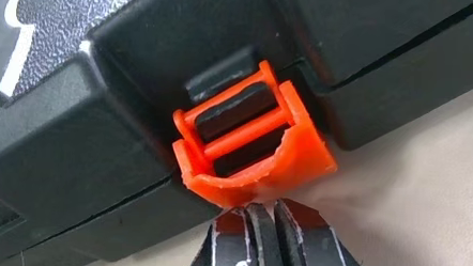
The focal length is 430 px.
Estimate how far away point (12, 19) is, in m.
0.118
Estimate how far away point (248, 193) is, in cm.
8.6
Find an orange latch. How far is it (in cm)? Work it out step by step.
Location: (300, 157)
Opposite edges: (183, 179), (306, 111)
Apparent size = sqrt((306 - 183)**2 + (179 - 111)**2) = 141 px
Actual size ~ 2.7 cm
Distance from the camera = focal length * actual size / apparent size = 430 * 2.7 / 141 = 8.2 cm
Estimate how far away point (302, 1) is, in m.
0.072
